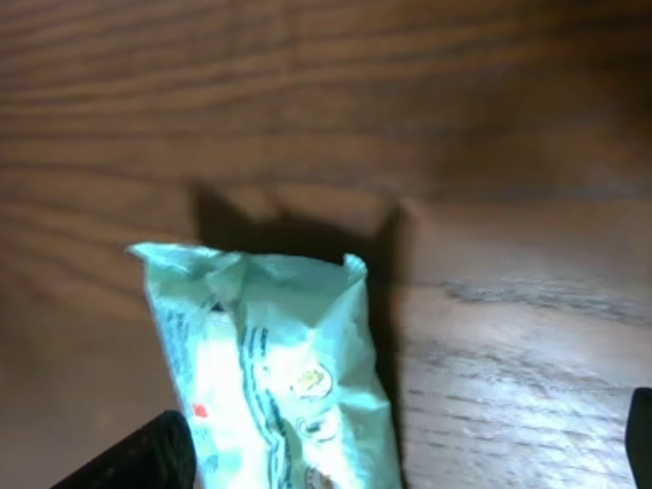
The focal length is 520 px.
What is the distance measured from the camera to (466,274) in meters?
0.132

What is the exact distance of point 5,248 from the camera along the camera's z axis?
26.4 cm

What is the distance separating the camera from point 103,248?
8.63 inches

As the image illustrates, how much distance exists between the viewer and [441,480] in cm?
15.0

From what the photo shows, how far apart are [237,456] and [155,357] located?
79mm

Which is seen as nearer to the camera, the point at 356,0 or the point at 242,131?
the point at 356,0

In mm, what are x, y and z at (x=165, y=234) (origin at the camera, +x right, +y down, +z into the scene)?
(-57, -4, 196)

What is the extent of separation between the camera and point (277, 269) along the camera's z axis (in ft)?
0.479

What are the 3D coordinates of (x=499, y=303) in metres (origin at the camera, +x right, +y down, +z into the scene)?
(0.044, 0.015, 0.128)

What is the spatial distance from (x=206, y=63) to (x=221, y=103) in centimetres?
1.3

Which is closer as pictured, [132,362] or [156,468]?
[156,468]

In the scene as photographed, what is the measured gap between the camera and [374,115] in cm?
13.7

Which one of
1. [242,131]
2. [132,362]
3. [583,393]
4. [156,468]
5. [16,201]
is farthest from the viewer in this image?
[16,201]

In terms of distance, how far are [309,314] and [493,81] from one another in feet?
0.235

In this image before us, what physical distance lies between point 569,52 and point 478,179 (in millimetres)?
34

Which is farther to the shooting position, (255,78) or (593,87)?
(255,78)

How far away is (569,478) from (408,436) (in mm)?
47

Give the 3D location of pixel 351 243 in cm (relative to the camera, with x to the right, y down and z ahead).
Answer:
(0.8, 0.0, 15.0)

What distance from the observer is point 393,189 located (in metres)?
0.139

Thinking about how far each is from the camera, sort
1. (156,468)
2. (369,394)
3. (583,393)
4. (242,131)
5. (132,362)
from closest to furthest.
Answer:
(156,468)
(583,393)
(369,394)
(242,131)
(132,362)

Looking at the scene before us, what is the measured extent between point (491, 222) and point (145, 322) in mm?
146

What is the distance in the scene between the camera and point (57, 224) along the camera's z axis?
9.21 inches

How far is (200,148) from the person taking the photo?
17.7 cm
